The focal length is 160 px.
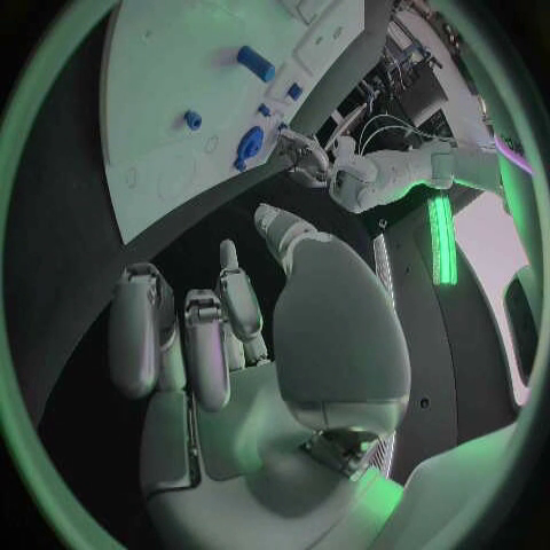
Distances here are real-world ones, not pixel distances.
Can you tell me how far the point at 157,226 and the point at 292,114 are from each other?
0.340 meters

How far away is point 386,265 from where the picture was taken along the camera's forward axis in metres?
2.010

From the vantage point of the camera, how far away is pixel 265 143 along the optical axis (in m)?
0.311

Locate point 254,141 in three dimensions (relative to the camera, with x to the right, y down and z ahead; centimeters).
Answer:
(-2.8, -19.4, 24.0)

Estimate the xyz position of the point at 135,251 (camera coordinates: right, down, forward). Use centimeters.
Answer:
(-21.5, -3.1, 19.2)

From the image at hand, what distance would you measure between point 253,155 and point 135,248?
248mm

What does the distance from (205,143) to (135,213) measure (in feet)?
0.372

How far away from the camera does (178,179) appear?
171 mm

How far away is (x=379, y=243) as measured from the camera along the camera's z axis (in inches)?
87.34

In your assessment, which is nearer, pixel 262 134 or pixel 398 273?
pixel 262 134

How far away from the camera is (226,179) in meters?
0.299

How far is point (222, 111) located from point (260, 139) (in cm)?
12.0

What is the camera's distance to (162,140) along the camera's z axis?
0.102 m

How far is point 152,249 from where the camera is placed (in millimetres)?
235

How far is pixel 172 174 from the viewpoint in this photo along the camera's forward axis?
0.507 ft

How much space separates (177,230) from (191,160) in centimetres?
14.9

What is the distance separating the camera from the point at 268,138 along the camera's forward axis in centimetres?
30.0

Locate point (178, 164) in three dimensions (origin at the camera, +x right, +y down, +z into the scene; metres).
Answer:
(-0.112, -0.108, 0.151)

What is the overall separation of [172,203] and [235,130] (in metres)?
0.130
